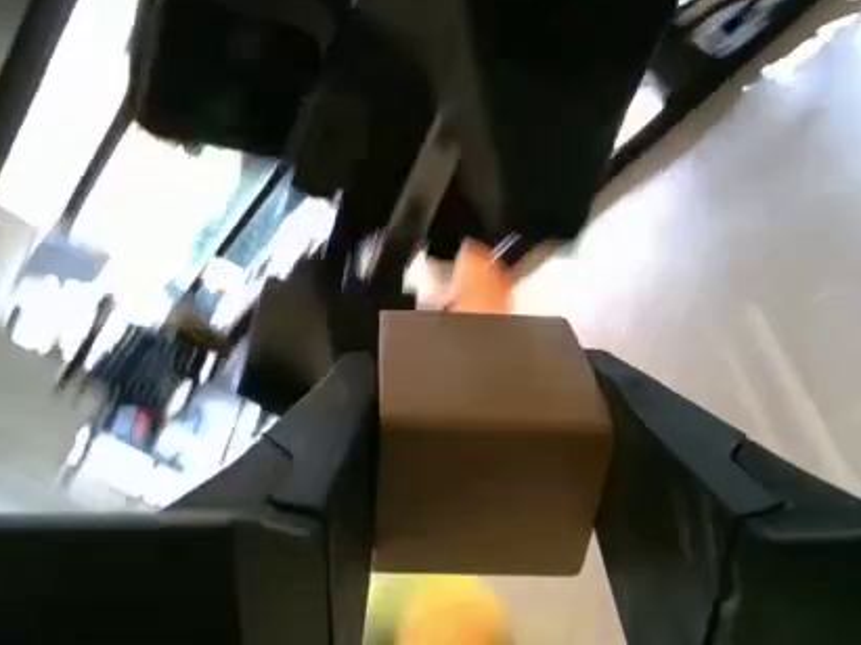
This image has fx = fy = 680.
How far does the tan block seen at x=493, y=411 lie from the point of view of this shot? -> Around 0.083 meters.
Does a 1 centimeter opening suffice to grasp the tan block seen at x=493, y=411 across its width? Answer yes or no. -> No.
